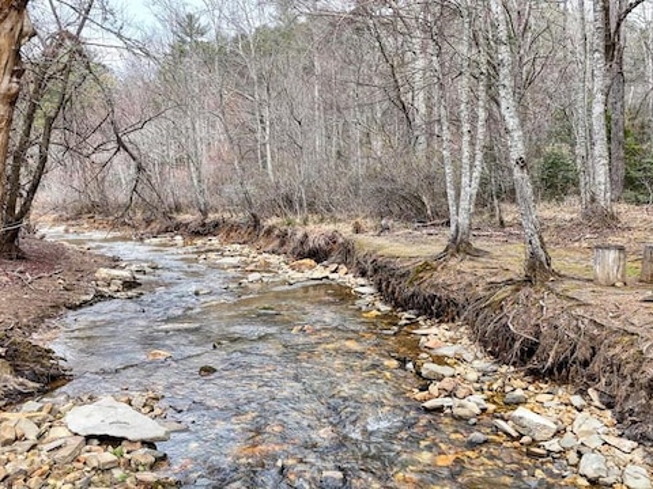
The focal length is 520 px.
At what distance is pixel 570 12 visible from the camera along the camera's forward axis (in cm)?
1781

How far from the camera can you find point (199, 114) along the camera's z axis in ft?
66.5

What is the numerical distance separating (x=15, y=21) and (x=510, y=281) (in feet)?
18.6

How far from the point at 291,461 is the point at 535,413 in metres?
2.05

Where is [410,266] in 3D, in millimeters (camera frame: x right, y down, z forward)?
(1372, 369, 8617)

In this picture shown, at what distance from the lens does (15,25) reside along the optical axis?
4.41 m

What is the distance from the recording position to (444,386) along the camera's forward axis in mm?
5010

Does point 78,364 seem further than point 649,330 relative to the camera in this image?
Yes

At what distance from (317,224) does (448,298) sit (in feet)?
25.6

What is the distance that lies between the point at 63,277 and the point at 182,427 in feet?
22.5

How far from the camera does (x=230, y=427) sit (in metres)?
4.37

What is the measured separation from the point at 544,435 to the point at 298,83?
16.2 meters

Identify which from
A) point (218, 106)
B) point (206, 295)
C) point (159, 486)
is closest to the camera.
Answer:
point (159, 486)

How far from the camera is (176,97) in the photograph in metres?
19.1

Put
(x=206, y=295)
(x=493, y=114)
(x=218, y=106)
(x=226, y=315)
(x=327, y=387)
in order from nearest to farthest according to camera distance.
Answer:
(x=327, y=387), (x=226, y=315), (x=206, y=295), (x=493, y=114), (x=218, y=106)

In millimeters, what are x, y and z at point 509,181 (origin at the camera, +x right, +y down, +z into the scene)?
(4781, -1652, 13744)

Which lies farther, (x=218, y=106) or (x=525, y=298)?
(x=218, y=106)

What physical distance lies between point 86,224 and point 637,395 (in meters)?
25.7

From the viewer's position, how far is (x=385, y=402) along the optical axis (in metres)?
4.83

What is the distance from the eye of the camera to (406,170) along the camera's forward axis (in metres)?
13.3

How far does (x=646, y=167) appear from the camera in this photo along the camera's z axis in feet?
49.9

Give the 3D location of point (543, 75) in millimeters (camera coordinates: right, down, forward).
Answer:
(6254, -4881, 15166)

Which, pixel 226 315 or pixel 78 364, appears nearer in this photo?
pixel 78 364
